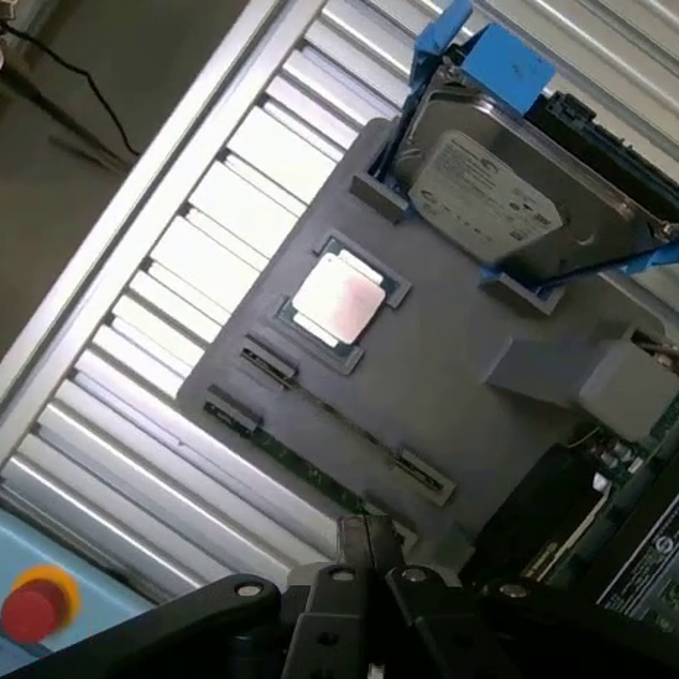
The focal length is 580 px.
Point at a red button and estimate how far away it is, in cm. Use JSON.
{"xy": [34, 610], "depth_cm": 28.8}
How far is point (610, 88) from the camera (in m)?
0.34
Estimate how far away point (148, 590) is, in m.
0.35
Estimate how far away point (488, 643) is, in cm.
8.3
